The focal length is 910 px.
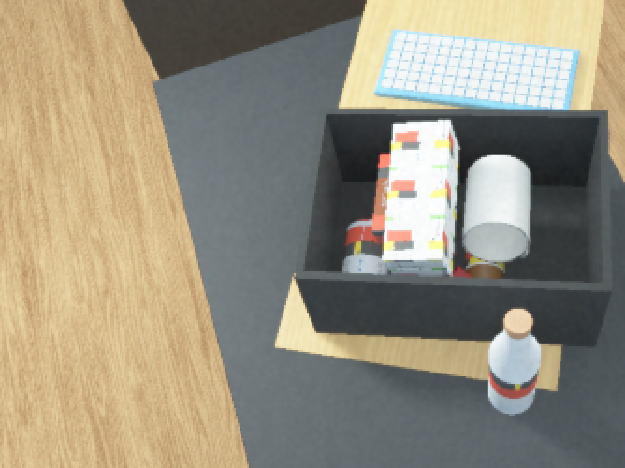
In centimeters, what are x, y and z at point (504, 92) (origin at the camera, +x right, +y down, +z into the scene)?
(29.6, -21.7, 139.5)

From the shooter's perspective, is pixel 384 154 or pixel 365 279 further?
pixel 384 154

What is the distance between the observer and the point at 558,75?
4.566 ft

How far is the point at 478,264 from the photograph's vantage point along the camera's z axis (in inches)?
47.76

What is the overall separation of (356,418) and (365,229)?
0.259 metres

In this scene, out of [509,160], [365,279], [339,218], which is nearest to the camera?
[365,279]

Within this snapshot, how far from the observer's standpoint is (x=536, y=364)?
40.94 inches

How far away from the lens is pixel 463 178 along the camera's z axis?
1327mm

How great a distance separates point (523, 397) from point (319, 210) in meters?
0.358

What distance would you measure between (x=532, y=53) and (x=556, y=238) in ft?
1.069

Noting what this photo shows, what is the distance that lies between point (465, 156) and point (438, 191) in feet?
0.629

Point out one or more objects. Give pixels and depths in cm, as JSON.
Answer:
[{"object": "bottle", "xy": [513, 364], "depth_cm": 102.7}, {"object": "mug", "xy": [496, 203], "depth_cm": 114.7}, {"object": "box", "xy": [421, 199], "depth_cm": 110.8}, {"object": "keyboard", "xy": [476, 72], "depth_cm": 142.0}]

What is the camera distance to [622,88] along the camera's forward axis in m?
2.359

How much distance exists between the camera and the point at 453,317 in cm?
115.8

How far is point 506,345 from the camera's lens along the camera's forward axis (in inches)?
39.87

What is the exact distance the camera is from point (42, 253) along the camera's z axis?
7.853 feet

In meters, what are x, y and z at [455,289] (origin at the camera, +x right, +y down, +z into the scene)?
(0.173, 0.067, 1.087)
